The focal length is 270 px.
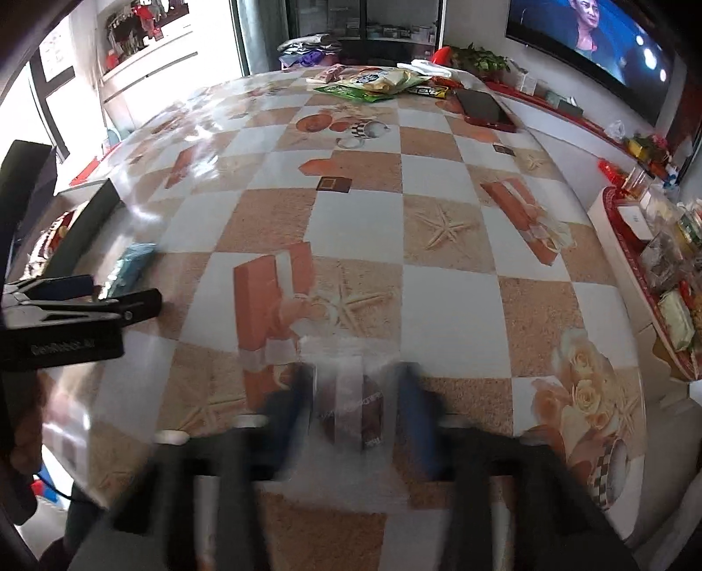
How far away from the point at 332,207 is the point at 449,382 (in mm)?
134

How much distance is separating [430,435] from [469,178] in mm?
207

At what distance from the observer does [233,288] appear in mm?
149

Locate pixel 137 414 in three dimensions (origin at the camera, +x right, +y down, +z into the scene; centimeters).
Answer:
(-12.4, 6.5, 10.8)

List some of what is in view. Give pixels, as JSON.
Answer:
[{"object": "clear-wrapped snack", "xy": [351, 406]}]

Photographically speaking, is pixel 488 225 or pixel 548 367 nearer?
pixel 548 367

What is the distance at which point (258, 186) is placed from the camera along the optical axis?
0.198 meters

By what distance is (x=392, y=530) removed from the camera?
85mm

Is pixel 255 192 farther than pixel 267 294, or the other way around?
pixel 255 192

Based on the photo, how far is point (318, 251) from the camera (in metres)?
0.161

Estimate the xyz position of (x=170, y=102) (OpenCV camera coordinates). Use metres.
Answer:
(-0.463, -0.500, 0.427)

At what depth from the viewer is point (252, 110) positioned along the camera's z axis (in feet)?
0.974

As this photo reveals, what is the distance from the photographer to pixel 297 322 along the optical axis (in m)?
0.138

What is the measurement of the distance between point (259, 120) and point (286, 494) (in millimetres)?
373

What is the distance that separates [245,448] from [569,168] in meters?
2.174

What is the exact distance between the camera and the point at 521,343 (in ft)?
0.420

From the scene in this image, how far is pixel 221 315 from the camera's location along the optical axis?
0.462ft

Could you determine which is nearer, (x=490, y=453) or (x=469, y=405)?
(x=490, y=453)
